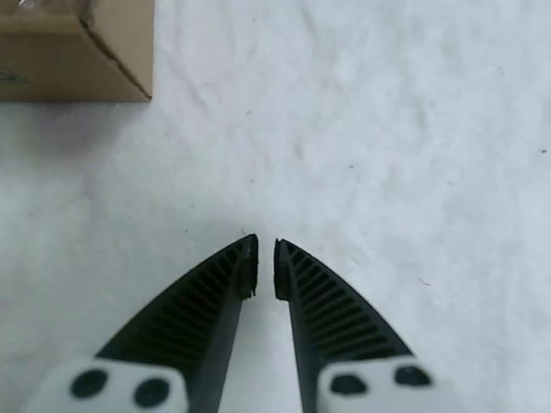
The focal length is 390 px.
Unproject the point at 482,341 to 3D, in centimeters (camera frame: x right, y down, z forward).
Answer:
(7.6, 5.1, 14.7)

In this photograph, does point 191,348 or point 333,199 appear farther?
point 333,199

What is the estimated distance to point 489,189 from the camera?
0.15 m

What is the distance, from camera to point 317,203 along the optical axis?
15.2cm

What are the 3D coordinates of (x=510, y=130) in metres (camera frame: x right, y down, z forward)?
(0.091, -0.030, 0.155)

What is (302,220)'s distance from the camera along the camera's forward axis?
15.1cm

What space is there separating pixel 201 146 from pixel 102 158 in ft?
0.13

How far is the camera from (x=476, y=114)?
0.15 meters

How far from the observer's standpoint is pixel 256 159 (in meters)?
0.15

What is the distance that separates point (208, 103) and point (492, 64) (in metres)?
0.12

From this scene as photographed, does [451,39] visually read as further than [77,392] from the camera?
Yes

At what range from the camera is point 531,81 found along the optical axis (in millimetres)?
157

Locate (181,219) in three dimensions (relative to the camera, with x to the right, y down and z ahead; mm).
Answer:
(-39, 5, 152)

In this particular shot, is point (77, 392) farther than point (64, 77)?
No

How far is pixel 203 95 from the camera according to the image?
0.510 feet

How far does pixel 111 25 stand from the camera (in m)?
0.12

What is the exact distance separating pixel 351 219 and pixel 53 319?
0.12m

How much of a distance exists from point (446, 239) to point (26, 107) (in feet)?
0.57

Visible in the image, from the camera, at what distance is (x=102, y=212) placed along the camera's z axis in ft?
0.50

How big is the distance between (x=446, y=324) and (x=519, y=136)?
8.0cm

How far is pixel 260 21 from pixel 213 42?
0.069ft
